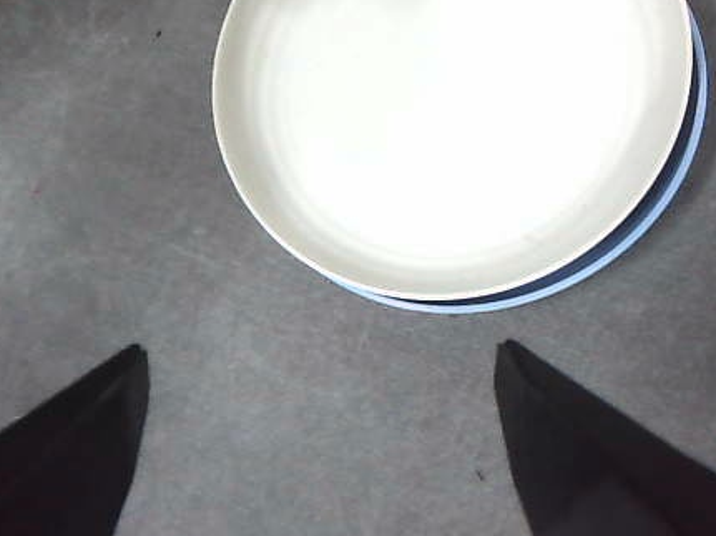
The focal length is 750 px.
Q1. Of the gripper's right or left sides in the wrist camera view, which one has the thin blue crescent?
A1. right

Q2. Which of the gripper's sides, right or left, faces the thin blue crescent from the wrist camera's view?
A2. right

